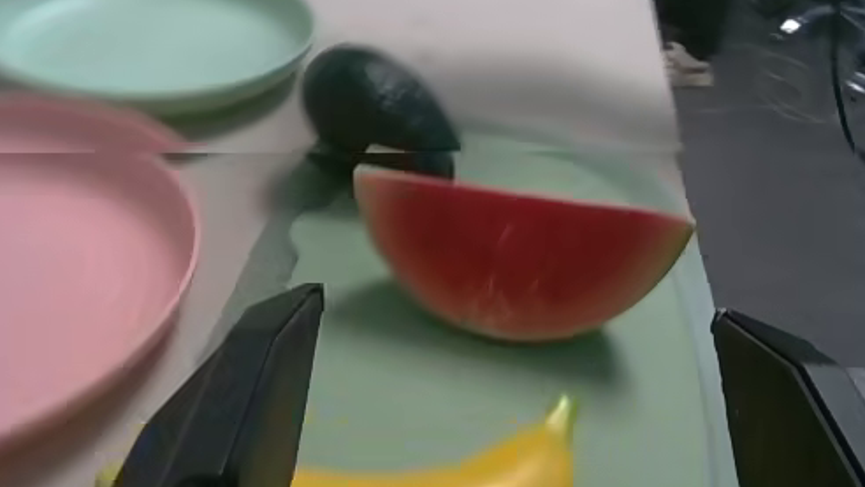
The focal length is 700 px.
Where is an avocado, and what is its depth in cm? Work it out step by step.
Pixel: (364, 99)
Endpoints: (305, 102), (433, 96)
Apparent size = √((433 − 305)² + (102 − 96)²) = 128 px
Physical size ≈ 6.4 cm
Depth = focal length × physical size / apparent size = 700 × 6.4 / 128 = 35.0 cm
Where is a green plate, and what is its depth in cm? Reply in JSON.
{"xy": [162, 36], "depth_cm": 44.0}
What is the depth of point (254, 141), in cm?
37.1
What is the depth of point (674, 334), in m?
0.301
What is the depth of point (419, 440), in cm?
24.9
